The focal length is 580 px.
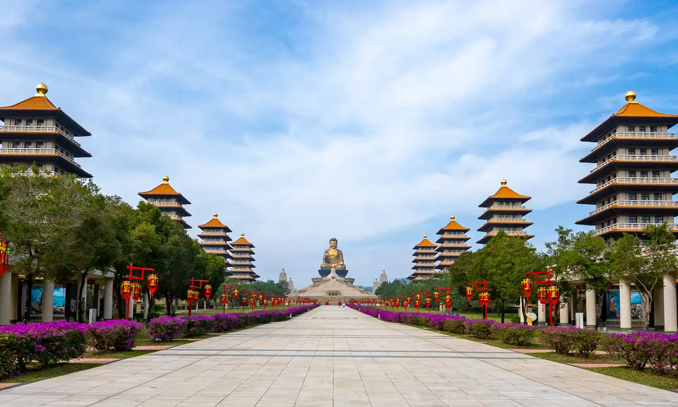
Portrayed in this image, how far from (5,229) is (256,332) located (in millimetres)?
13350

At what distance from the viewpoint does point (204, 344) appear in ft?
75.1

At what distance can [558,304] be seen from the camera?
154 ft

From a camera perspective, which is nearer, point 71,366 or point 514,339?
point 71,366

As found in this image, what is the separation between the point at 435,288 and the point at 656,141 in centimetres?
3264

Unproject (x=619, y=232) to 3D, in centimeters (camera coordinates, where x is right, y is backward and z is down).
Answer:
(2627, -5476, 277)

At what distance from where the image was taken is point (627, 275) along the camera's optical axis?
33739 millimetres

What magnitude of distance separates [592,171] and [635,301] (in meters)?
16.9

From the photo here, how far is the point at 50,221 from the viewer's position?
27020 millimetres

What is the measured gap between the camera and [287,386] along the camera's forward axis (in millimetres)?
11790

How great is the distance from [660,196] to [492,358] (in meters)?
46.0

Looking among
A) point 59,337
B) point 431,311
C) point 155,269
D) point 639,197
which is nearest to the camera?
point 59,337

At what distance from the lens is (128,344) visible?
1919cm

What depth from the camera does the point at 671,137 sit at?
55.6 metres

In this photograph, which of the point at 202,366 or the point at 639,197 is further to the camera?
the point at 639,197

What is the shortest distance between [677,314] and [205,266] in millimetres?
38925

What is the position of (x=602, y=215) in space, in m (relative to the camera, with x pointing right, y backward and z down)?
(26.13, -58.11, 1.24)

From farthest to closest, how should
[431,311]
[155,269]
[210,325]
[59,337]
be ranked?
[431,311] > [155,269] > [210,325] > [59,337]

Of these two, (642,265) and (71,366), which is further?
(642,265)

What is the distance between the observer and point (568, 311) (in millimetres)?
53462

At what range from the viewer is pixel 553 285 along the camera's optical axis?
106 ft

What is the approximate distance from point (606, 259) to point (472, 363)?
75.1 ft

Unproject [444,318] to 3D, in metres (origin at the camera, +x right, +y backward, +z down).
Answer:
(6.27, -34.59, 6.84)
